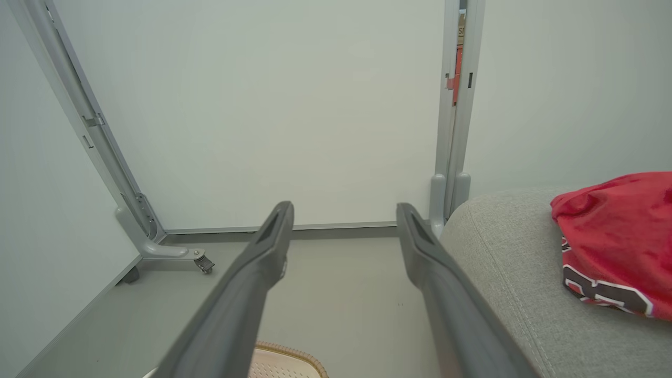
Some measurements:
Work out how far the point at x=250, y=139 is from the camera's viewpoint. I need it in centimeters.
72.1
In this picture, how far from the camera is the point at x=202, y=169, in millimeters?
780
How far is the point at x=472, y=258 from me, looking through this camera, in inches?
13.5
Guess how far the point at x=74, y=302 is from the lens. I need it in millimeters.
598
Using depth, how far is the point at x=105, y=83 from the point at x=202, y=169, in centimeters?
33.7
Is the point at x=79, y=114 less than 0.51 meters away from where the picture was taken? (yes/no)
No
